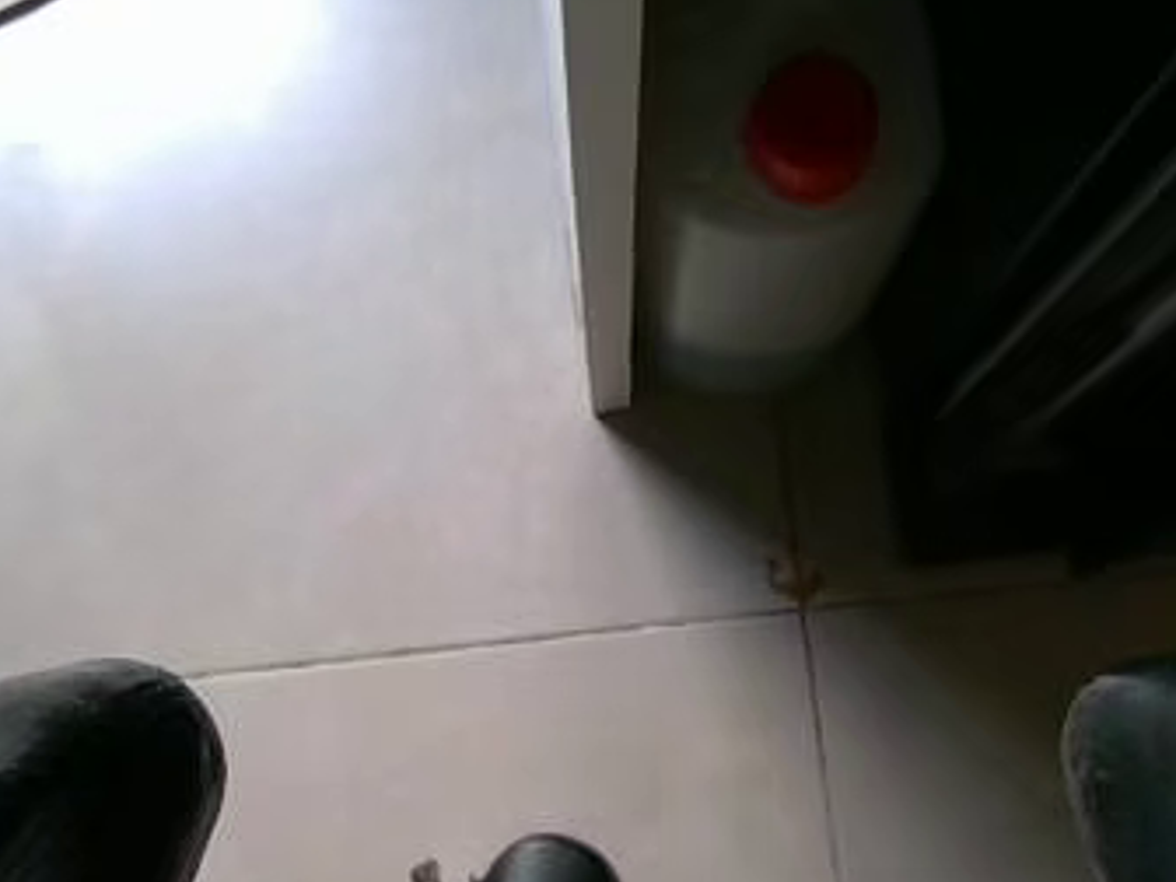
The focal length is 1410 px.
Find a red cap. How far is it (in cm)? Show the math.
Pixel: (810, 124)
Edge pixels: (779, 194), (846, 59)
Apparent size = sqrt((846 - 779)**2 + (194 - 59)**2) = 151 px
Actual size ~ 4.7 cm
Distance from the camera = focal length * actual size / apparent size = 1410 * 4.7 / 151 = 43.9 cm
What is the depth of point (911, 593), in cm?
66.8
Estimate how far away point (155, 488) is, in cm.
70.8
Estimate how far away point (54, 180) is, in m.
0.731
